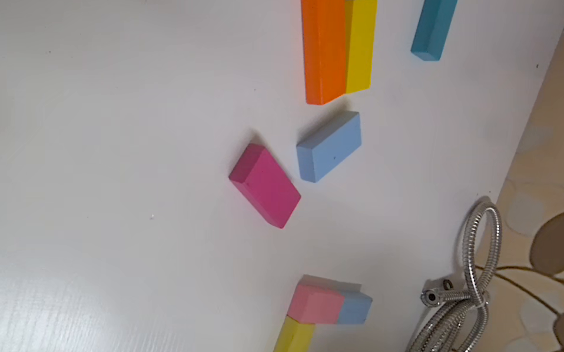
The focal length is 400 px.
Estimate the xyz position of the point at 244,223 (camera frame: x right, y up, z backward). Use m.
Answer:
(-0.029, -0.032, -0.288)

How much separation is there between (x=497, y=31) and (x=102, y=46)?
1.622 feet

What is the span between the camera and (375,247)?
449 millimetres

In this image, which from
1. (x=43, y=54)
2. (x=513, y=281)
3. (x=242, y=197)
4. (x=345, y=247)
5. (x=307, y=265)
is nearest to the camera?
(x=43, y=54)

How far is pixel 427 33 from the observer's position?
1.324ft

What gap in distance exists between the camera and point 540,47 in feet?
2.197

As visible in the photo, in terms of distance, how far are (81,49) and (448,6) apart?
13.39 inches

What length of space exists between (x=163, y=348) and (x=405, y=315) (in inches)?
15.41

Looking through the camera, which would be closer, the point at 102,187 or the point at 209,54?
the point at 102,187

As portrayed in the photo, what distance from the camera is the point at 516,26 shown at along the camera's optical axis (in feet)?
1.927

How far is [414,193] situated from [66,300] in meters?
0.396

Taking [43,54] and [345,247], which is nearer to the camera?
[43,54]

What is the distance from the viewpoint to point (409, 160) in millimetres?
462

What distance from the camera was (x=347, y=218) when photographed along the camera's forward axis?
39.4cm

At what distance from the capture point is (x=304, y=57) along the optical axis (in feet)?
0.984

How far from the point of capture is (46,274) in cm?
17.9

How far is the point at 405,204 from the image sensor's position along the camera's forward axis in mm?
481

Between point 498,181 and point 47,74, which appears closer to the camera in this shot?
point 47,74

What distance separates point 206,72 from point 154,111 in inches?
1.64

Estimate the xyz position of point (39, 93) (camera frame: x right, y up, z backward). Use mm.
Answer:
(-111, 37, -163)

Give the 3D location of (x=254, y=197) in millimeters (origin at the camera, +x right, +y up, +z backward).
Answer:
(-20, -14, -272)

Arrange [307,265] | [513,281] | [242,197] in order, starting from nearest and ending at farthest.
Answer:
1. [242,197]
2. [307,265]
3. [513,281]

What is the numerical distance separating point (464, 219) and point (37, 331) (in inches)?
22.80
